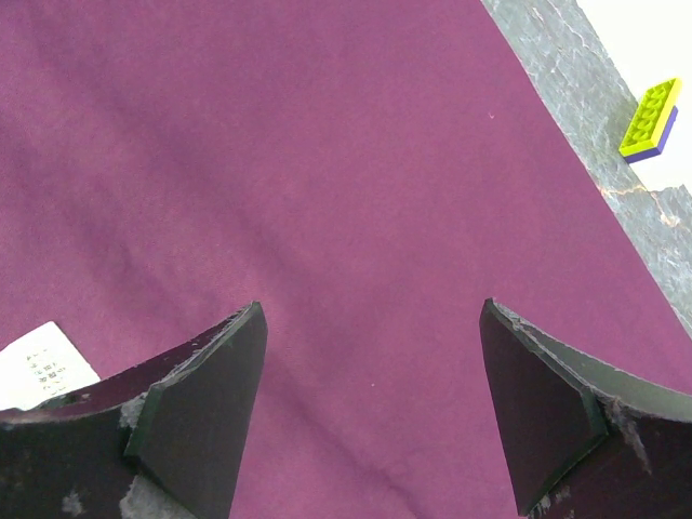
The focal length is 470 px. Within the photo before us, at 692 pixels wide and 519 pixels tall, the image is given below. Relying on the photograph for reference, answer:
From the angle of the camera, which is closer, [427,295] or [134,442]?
[134,442]

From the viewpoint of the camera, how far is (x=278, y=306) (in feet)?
0.839

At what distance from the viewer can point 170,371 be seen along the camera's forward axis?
9.3 centimetres

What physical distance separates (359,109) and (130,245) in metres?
0.157

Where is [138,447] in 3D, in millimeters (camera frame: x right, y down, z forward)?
(-31, 28, 72)

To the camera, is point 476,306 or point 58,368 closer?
point 58,368

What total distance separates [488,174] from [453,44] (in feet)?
0.324

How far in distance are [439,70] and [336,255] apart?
0.160 m

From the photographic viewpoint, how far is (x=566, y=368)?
8.9cm

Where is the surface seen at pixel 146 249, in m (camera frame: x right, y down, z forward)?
(-0.095, -0.005, 0.230)

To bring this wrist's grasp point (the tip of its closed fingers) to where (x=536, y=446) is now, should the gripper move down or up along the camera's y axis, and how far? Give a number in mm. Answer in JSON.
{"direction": "down", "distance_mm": 23}

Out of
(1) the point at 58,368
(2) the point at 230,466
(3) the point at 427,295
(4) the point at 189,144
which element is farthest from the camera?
(3) the point at 427,295

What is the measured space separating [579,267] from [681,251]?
17.0cm

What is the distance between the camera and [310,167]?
275mm

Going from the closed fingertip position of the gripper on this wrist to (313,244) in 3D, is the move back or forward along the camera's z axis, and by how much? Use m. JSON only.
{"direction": "forward", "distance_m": 0.121}

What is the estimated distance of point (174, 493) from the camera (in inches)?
3.32

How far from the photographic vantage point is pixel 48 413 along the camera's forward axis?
0.223 ft

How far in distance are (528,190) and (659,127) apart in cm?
16.4

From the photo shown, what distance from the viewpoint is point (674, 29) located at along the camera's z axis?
408 millimetres

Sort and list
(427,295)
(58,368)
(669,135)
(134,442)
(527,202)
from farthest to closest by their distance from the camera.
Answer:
(669,135), (527,202), (427,295), (58,368), (134,442)

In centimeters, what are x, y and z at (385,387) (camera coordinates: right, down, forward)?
(2.4, 7.7, 27.9)

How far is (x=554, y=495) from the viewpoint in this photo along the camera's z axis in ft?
0.286

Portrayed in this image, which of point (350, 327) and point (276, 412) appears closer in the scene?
point (276, 412)

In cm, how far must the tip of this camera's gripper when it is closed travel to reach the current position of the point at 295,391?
12.2

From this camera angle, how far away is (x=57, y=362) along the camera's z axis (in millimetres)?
207

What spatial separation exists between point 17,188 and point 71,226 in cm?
2.5

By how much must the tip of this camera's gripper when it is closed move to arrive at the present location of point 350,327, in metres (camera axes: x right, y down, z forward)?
(-0.005, 0.022, 0.125)
